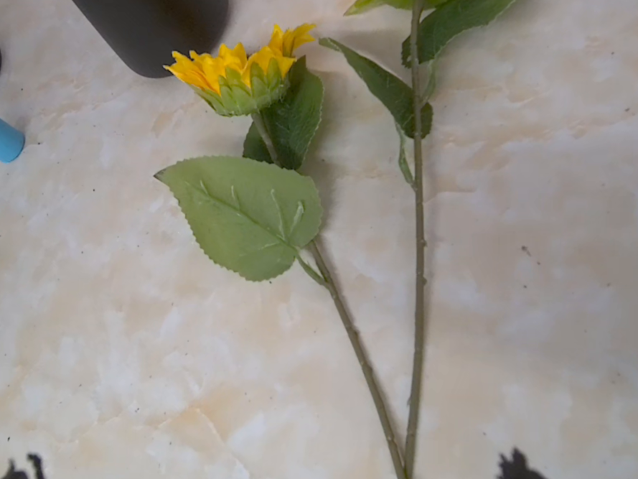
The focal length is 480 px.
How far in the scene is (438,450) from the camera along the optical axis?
0.23 m

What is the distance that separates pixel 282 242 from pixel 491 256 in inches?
4.32

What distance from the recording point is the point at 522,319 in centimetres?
23.8

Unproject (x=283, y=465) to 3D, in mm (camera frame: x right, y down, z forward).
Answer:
(-20, 108, 248)

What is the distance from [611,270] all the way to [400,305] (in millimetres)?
95

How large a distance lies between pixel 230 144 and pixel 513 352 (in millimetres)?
210

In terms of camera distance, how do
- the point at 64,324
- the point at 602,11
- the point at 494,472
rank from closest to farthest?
1. the point at 494,472
2. the point at 602,11
3. the point at 64,324

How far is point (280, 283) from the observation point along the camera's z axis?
0.28 metres

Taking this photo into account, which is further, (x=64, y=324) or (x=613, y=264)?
(x=64, y=324)

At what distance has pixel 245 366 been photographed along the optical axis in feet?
0.89

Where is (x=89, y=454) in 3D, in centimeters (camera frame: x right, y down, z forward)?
(-14.2, 12.3, 28.3)

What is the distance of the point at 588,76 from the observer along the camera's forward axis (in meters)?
0.27

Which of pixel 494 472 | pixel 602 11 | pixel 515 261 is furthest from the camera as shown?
pixel 602 11

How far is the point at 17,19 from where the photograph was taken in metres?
0.47

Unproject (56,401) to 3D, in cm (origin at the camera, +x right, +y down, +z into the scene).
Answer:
(-17.5, 10.0, 30.3)

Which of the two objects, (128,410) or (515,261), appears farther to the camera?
(128,410)

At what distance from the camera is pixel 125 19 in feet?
1.01

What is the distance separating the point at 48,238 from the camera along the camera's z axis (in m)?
0.35

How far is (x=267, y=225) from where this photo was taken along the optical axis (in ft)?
0.90

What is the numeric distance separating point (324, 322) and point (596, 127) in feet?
0.55

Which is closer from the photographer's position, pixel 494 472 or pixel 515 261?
pixel 494 472

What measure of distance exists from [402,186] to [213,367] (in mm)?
146

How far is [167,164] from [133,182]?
0.100 ft
